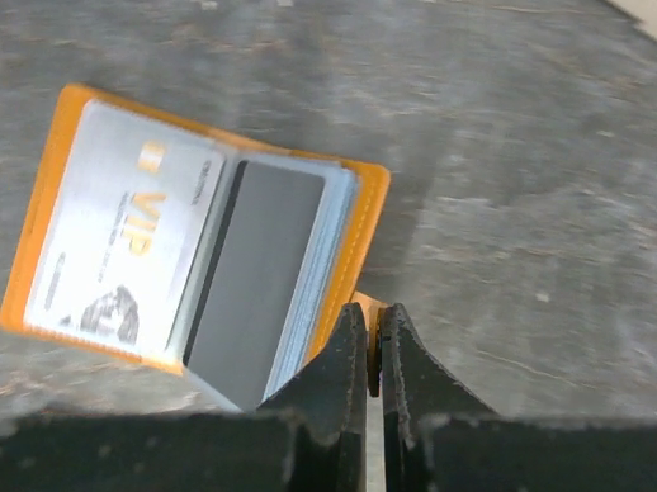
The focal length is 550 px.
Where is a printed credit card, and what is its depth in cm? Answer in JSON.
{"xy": [145, 168], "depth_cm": 21.7}
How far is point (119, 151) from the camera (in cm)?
21.6
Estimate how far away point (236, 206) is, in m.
0.212
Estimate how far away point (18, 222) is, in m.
0.227
